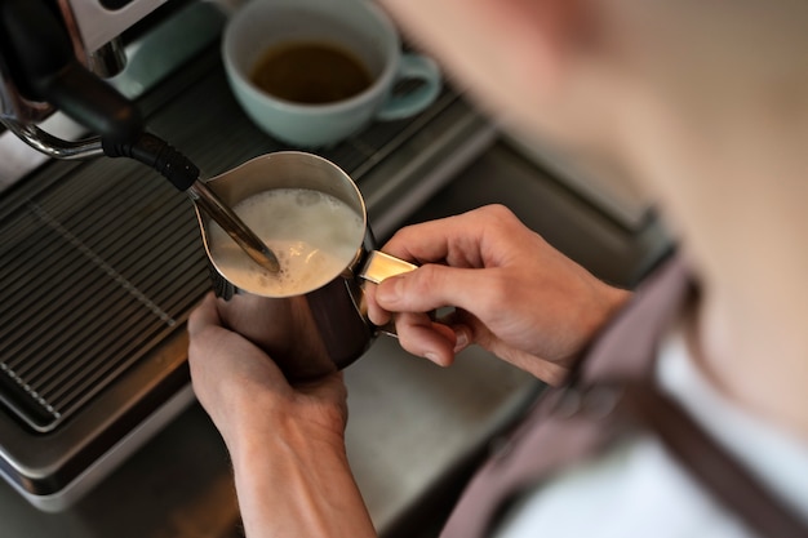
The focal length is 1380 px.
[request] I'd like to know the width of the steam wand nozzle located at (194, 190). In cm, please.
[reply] 0.9 centimetres.
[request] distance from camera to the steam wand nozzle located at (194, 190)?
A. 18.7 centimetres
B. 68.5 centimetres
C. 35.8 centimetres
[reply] B. 68.5 centimetres
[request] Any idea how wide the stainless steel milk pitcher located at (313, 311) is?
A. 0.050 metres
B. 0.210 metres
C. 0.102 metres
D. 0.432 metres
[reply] C. 0.102 metres
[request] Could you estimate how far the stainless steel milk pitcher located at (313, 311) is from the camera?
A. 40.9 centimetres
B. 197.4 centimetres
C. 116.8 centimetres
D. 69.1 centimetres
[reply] D. 69.1 centimetres
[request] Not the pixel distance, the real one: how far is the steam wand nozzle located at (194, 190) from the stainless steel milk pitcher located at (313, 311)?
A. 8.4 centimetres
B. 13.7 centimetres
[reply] A. 8.4 centimetres
